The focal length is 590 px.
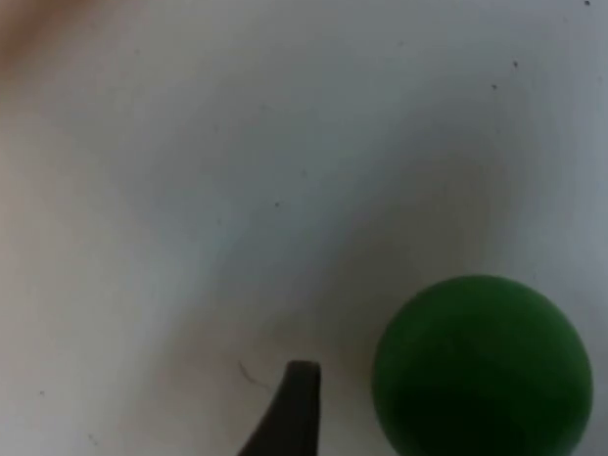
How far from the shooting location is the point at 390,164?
0.157m

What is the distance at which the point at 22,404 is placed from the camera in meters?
0.152

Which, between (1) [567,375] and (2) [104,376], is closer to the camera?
(1) [567,375]

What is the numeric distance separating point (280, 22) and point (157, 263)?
0.239 feet

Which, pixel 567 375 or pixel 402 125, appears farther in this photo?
pixel 402 125

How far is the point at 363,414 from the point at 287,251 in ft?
0.148

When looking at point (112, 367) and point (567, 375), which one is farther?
point (112, 367)

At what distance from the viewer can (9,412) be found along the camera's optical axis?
152mm

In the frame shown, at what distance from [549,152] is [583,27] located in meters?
0.035

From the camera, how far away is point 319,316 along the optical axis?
152mm

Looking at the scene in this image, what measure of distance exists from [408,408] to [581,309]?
60mm

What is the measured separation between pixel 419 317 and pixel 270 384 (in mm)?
49

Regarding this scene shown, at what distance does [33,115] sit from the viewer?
16.3 cm

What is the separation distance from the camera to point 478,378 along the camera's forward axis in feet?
0.371

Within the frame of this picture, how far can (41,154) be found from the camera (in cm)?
16.2

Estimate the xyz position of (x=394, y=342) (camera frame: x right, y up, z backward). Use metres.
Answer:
(0.019, -0.024, -0.122)

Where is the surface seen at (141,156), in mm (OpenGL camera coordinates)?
(-43, 19, -160)

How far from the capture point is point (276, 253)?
0.508ft

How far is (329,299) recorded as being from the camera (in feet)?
0.500

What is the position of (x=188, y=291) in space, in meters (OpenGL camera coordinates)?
(-0.030, -0.016, -0.154)

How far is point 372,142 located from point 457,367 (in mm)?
67
